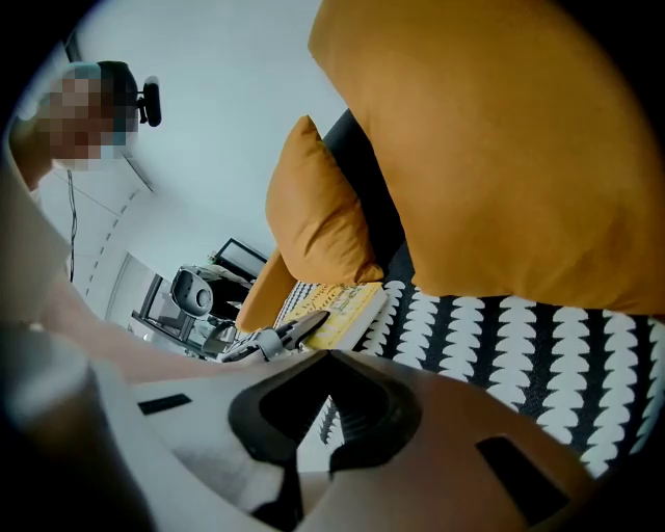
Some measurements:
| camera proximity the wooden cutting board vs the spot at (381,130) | No wooden cutting board in view |
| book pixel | (338,311) |
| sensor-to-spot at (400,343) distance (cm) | 20.2 |
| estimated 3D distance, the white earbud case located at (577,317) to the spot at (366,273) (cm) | Not found |
